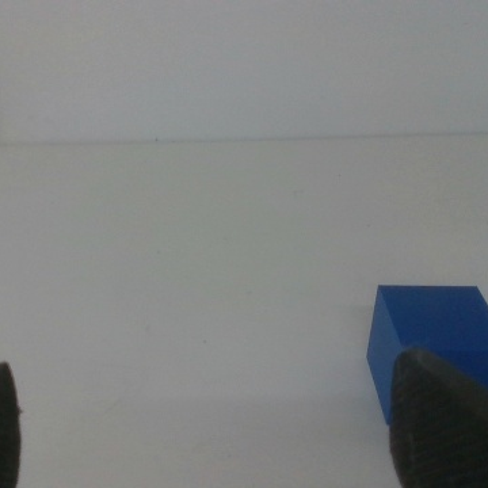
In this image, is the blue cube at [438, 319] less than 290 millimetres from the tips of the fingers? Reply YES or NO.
YES
